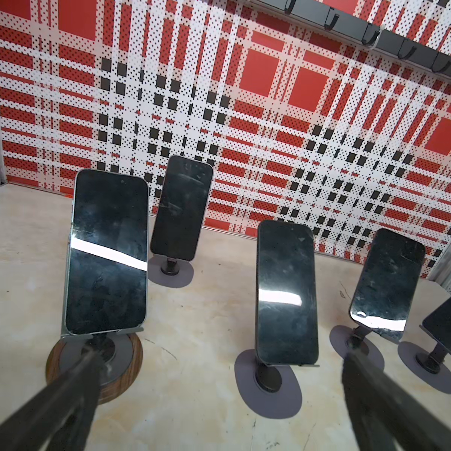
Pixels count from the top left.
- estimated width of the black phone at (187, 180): 70 millimeters.
